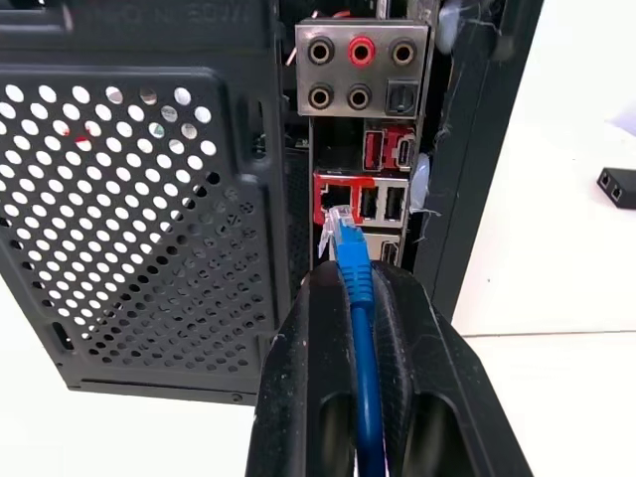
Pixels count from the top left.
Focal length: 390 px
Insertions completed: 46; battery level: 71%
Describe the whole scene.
A black gripper holds a blue cable with a clear plug in front of the back of a black computer case. The case has a perforated panel on the left and a column of ports, including round audio jacks and some ports marked in red. The surroundings are mostly white, with a small dark object off to the right.

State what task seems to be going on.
The gripper seems to be plugging a blue network cable into a port on the back of a computer.

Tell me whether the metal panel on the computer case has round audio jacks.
Yes, it does.

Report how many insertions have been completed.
46 insertions have been completed.

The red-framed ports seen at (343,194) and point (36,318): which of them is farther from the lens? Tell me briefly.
point (36,318)

